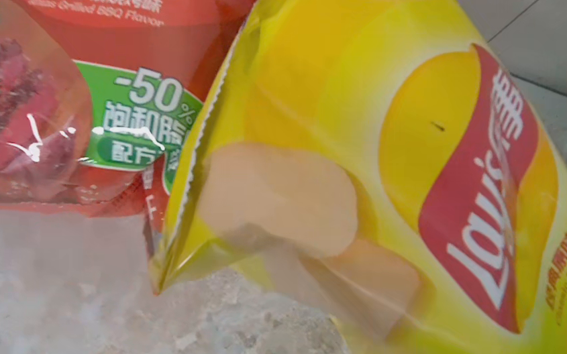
**From the spot at x=68, y=70, how far is the spot at x=302, y=140 (inches)?**
3.4

**what is distance between the spot at x=354, y=123 and the spot at x=260, y=145
I need it in inches.**
1.2

**Can you see whether the spot at x=94, y=328 or the spot at x=387, y=237 is farther from the camera?**
spot at x=94, y=328

**what is distance of the spot at x=354, y=123 to the camera
I need it in inches.**
5.5

